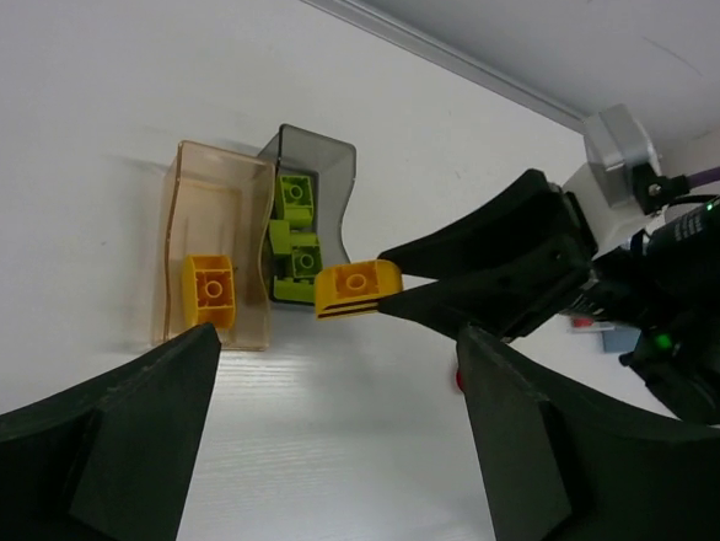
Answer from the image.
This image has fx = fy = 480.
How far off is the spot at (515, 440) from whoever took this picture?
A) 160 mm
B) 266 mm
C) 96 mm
C
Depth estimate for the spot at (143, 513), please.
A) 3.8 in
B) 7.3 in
A
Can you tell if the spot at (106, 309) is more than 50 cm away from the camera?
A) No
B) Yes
A
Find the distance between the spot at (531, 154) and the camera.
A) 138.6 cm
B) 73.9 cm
B
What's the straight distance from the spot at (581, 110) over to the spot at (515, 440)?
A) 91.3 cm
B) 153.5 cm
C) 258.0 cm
A
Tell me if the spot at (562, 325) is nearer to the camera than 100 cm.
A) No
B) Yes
B
